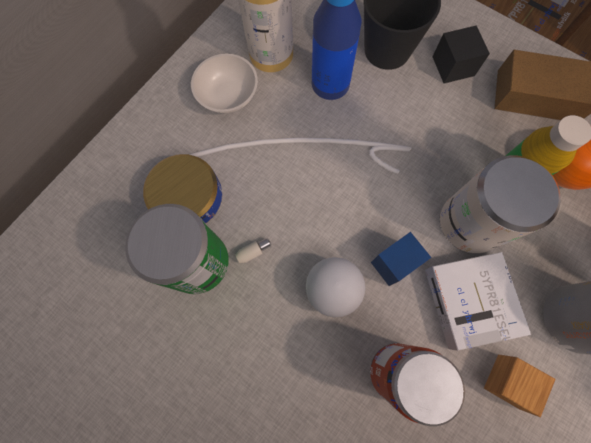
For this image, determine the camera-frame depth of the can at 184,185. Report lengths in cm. about 43.7cm
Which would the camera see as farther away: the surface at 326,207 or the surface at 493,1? the surface at 493,1
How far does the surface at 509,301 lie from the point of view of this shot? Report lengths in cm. about 40.2cm
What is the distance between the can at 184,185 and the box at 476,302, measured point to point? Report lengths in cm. about 34.0cm
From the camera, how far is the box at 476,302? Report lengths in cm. about 40.3cm
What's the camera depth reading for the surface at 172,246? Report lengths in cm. about 34.2cm
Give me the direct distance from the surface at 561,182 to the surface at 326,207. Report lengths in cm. about 26.3cm
